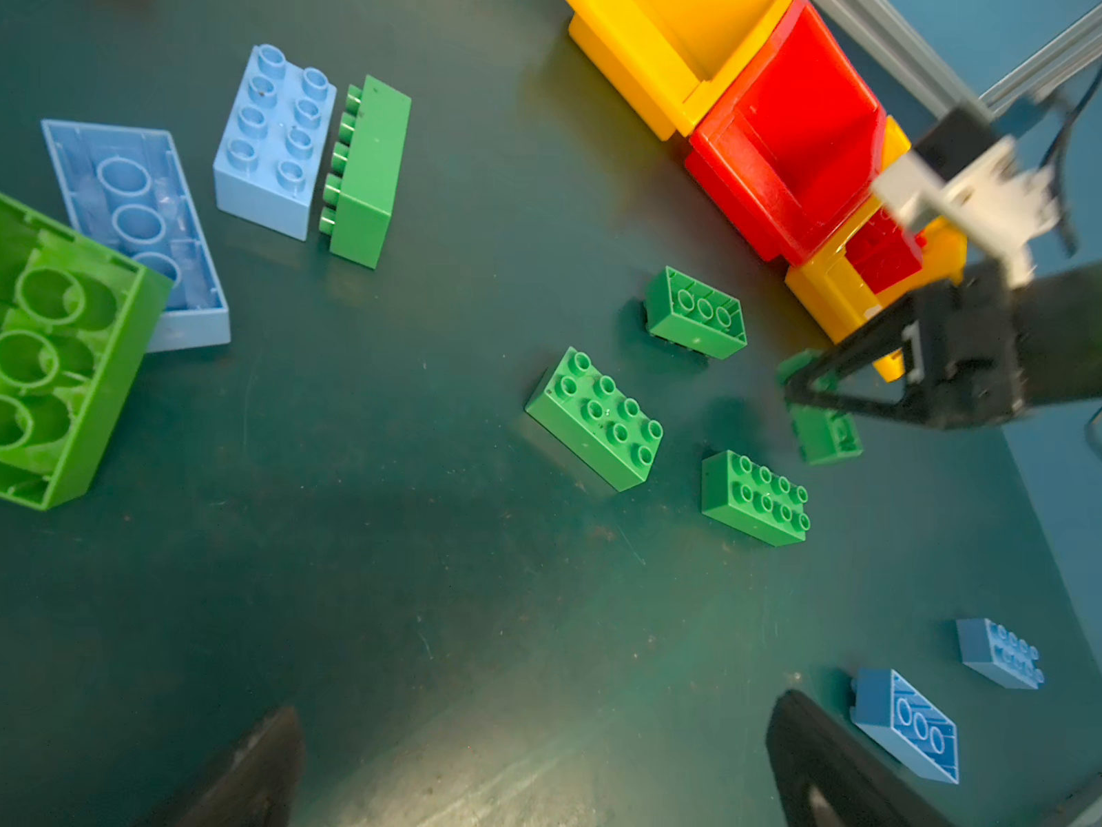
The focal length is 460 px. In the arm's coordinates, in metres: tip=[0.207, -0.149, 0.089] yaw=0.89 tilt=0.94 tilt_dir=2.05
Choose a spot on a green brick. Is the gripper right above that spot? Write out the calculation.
Green brick: at (52, 308)
Going straight down, the gripper lands at: (407, 694)
Gap right in the picture: about -0.108 m
Gap up in the picture: about 0.089 m
Picture right, in the arm's axes = (cos(yaw), sin(yaw)) = (cos(0.89), sin(0.89)) = (0.629, 0.777)
Picture up, in the arm's axes = (-sin(yaw), cos(yaw)) = (-0.777, 0.629)
Move = gap right * picture right + gap up * picture up = -0.108 * (0.629, 0.777) + 0.089 * (-0.777, 0.629) = (-0.137, -0.028) m
New position = tip + move = (0.207, -0.149) + (-0.137, -0.028) = (0.070, -0.177) m
Length of the move = sqrt((-0.137)^2 + (-0.028)^2) = 0.140 m
Lined up (within 0.02 m)? 0.140 >= 0.02, so no
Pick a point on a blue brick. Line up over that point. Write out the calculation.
Blue brick: at (273, 142)
Going straight down, the gripper lands at: (407, 694)
Gap right in the picture: about -0.074 m
Gap up in the picture: about 0.180 m
Picture right, in the arm's axes = (cos(yaw), sin(yaw)) = (cos(0.89), sin(0.89)) = (0.629, 0.777)
Picture up, in the arm's axes = (-sin(yaw), cos(yaw)) = (-0.777, 0.629)
Move = gap right * picture right + gap up * picture up = -0.074 * (0.629, 0.777) + 0.180 * (-0.777, 0.629) = (-0.186, 0.056) m
New position = tip + move = (0.207, -0.149) + (-0.186, 0.056) = (0.021, -0.093) m
Length of the move = sqrt((-0.186)^2 + 0.056^2) = 0.194 m
Lined up to begin with (within 0.02 m)? 0.194 >= 0.02, so no
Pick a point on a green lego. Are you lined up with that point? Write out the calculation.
Green lego: at (360, 182)
Going straight down, the gripper lands at: (407, 694)
Gap right in the picture: about -0.042 m
Gap up in the picture: about 0.165 m
Picture right, in the arm's axes = (cos(yaw), sin(yaw)) = (cos(0.89), sin(0.89)) = (0.629, 0.777)
Picture up, in the arm's axes = (-sin(yaw), cos(yaw)) = (-0.777, 0.629)
Move = gap right * picture right + gap up * picture up = -0.042 * (0.629, 0.777) + 0.165 * (-0.777, 0.629) = (-0.155, 0.071) m
New position = tip + move = (0.207, -0.149) + (-0.155, 0.071) = (0.052, -0.078) m
Length of the move = sqrt((-0.155)^2 + 0.071^2) = 0.170 m
Lined up (within 0.02 m)? 0.170 >= 0.02, so no
